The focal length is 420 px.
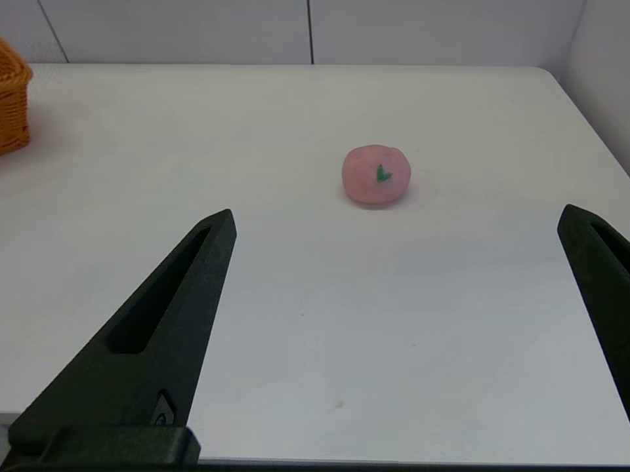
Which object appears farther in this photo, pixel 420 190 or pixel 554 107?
pixel 554 107

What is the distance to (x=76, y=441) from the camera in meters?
0.060

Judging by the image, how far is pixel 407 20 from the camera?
60.4 centimetres

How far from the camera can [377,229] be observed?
36.8 cm

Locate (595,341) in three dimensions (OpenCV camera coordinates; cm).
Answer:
(18.9, 7.1, 26.6)

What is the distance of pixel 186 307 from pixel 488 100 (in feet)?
1.839

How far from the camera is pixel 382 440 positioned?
0.768ft

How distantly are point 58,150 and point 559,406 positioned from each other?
55.1cm

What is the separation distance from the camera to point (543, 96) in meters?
0.547

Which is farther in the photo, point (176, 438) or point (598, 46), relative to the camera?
point (598, 46)

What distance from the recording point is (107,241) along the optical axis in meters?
0.383

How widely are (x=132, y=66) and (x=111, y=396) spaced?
0.747 m

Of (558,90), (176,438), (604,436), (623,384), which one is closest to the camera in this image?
(176,438)

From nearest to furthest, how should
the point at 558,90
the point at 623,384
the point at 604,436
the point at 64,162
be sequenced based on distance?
1. the point at 623,384
2. the point at 604,436
3. the point at 64,162
4. the point at 558,90

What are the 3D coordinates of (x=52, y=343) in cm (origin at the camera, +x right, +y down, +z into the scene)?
(-17.8, 7.3, 30.6)

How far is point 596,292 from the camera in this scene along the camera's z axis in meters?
0.094

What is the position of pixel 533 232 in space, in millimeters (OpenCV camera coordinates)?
(189, -3, 350)

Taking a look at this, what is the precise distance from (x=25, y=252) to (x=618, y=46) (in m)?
0.658

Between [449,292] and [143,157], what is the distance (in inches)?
14.24

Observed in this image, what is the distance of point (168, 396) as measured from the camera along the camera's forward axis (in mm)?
77

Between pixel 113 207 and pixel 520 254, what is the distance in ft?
1.214

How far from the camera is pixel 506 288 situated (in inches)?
12.08

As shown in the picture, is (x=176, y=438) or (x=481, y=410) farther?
(x=481, y=410)
